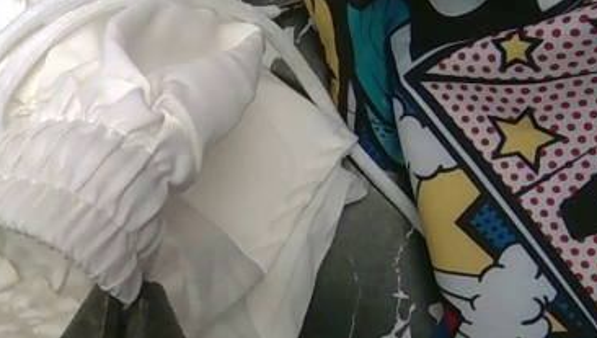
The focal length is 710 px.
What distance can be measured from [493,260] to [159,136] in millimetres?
134

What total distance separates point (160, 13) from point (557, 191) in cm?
14.0

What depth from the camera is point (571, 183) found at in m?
0.24

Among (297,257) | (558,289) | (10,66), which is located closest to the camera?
(10,66)

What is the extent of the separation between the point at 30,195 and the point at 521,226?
0.532ft

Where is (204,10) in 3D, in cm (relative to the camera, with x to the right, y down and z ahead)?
(-2.5, -4.1, 18.6)

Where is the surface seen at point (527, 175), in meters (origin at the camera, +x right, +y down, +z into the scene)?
(0.072, 0.003, 0.246)

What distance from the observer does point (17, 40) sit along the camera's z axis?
16.8cm

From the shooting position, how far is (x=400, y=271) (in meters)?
0.28

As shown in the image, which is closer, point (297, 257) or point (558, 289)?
point (558, 289)

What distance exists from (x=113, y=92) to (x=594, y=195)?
156 mm

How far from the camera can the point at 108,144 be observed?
144mm

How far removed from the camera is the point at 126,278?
0.14 meters

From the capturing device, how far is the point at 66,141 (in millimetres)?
145

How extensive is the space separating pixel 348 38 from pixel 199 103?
98mm

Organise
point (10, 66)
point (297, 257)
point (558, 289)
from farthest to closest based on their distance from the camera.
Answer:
point (297, 257), point (558, 289), point (10, 66)

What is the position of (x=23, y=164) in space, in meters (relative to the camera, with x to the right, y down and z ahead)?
(-0.060, -0.001, 0.148)

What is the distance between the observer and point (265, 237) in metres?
0.26

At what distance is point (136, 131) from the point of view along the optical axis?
0.15 metres

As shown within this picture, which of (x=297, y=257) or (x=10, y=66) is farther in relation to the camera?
(x=297, y=257)

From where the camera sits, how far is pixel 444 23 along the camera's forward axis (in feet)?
0.84

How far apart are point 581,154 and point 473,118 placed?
34 millimetres
